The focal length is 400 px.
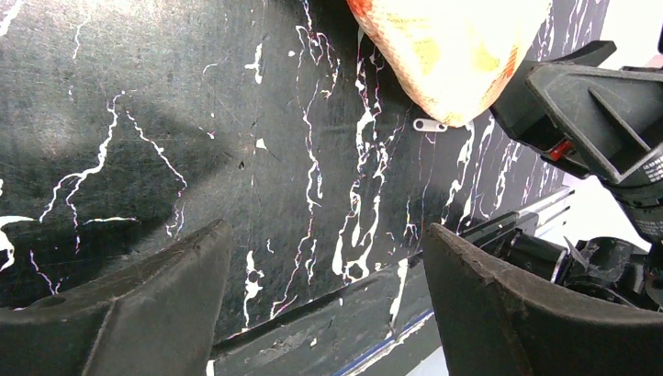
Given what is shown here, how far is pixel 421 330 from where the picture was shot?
36.7 cm

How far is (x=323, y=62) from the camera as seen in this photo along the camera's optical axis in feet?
0.636

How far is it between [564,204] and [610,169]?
1.660 feet

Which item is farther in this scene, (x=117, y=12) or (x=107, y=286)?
(x=117, y=12)

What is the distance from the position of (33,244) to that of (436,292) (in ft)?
0.429

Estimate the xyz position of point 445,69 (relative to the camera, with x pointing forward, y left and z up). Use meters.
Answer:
(0.196, -0.057, 0.059)

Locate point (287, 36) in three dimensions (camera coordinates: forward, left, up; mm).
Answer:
(174, 19, 67)

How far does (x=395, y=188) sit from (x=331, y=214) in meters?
0.062

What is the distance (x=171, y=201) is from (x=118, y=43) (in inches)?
2.34

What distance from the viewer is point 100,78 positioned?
12.6 cm

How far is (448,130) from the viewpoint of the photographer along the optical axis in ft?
1.001

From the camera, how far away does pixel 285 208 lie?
0.201 m

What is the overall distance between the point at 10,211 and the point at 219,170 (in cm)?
7.1

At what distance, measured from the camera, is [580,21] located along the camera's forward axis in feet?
1.567

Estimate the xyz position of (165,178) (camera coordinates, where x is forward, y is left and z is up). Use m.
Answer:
(0.151, 0.063, 0.004)

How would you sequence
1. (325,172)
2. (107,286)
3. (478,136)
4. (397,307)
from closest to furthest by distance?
(107,286), (325,172), (397,307), (478,136)

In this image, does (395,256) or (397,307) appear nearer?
(395,256)

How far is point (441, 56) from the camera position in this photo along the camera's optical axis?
0.189m

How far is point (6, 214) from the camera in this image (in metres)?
0.118

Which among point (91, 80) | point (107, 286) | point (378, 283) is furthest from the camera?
point (378, 283)

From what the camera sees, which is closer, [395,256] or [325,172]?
[325,172]

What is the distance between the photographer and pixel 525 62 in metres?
0.305

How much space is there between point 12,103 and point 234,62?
0.075m
